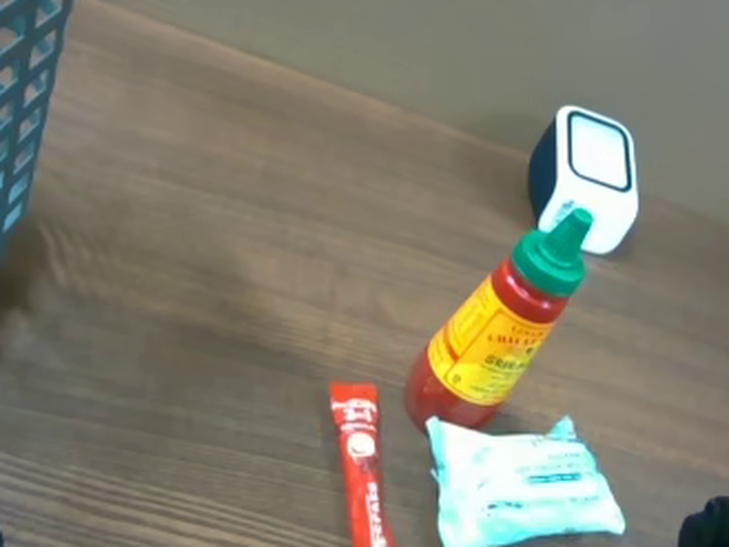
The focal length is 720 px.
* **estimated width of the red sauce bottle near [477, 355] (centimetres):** 5
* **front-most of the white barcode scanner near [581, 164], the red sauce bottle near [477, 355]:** red sauce bottle
